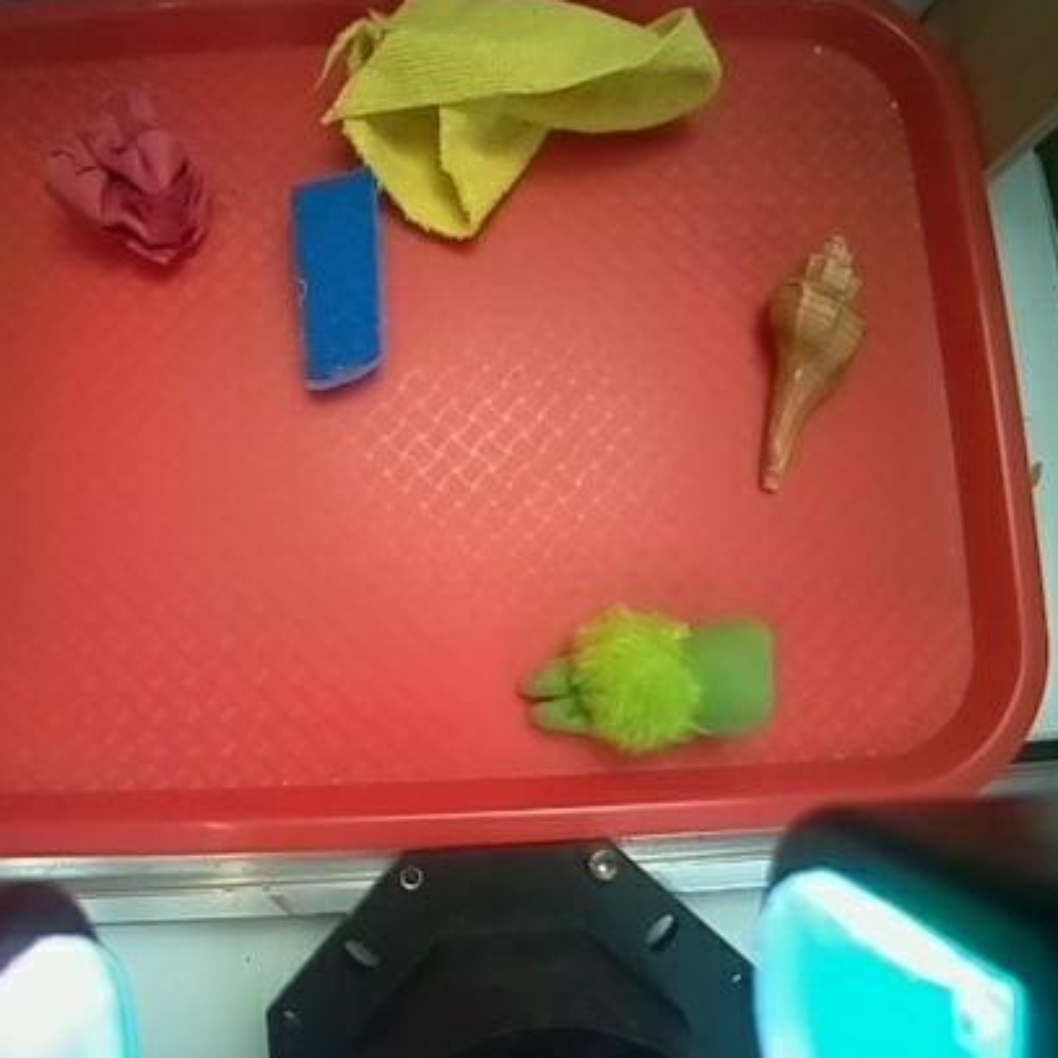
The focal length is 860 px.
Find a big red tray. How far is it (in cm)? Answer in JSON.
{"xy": [180, 708], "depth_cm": 28.0}
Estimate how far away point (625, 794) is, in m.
0.268
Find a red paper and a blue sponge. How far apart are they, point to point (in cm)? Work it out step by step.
Red paper: at (133, 183), depth ≈ 26.3 cm
Blue sponge: at (339, 276), depth ≈ 27.4 cm
Offset in the image plane ≈ 6.9 cm
Depth offset = 27.4 − 26.3 = 1.1 cm
Distance = √(offset in the image plane² + depth offset²) = √(6.9² + 1.1²) = 7.0 cm
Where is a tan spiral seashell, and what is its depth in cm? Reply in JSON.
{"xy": [809, 349], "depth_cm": 27.4}
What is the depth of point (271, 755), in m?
0.279
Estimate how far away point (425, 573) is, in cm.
28.5
